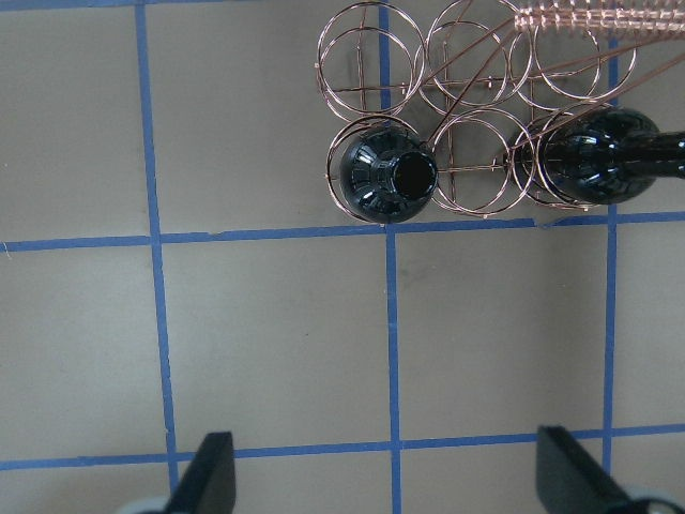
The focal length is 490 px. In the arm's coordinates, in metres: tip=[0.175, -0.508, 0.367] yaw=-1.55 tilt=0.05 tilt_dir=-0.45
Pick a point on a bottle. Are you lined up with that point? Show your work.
Bottle: pixel (389, 170)
Where the gripper would land: (350, 294)
Gap right in the image ≈ 0.015 m
Gap up in the image ≈ 0.100 m
Image right, in the arm's axes = (cos(yaw), sin(yaw)) = (cos(-1.55), sin(-1.55)) = (0.021, -1.000)
Image up, in the arm's axes = (-sin(yaw), cos(yaw)) = (1.000, 0.021)
Move = gap right × image right + gap up × image up = 0.015 × (0.021, -1.000) + 0.100 × (1.000, 0.021) = (0.100, -0.013) m
Target = tip + move = (0.175, -0.508) + (0.100, -0.013) = (0.275, -0.521) m
Length of the move = √(0.100² + (-0.013)²) = 0.101 m
Lined up (within 0.02 m)? 0.101 ≥ 0.02, so no
